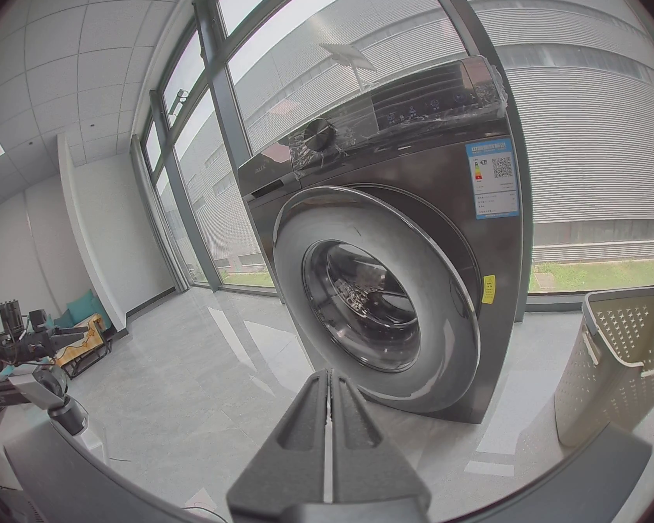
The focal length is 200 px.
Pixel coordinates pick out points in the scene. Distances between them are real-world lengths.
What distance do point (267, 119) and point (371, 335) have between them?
1.388 meters

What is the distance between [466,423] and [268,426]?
66.9 cm

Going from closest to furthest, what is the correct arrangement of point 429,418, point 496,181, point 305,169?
point 496,181, point 305,169, point 429,418

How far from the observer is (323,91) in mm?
880

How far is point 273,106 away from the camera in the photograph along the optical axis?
1071mm

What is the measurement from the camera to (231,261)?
2.097m

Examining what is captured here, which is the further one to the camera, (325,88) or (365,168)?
(325,88)

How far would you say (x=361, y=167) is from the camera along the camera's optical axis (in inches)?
12.59

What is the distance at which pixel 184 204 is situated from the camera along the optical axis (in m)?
2.108

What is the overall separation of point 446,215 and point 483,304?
0.561 ft

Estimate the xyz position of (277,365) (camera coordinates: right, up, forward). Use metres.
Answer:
(-0.246, -0.521, 0.927)

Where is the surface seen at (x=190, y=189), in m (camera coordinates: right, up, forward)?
(-1.618, 0.863, 2.042)

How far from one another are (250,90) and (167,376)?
2012 mm

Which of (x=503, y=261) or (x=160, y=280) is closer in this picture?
(x=503, y=261)

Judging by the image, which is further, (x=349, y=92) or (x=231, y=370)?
(x=231, y=370)

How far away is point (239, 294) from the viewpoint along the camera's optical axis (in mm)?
2099

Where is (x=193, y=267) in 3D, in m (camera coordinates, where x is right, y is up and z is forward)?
(-2.044, -0.084, 2.759)

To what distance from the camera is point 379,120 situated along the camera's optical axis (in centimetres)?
26.9

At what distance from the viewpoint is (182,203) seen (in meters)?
2.088

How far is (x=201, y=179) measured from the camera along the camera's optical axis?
182.4 cm

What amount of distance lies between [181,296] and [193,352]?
205.1 centimetres

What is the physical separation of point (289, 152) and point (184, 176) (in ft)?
8.065

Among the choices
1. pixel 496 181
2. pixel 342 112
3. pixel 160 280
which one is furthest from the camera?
pixel 160 280
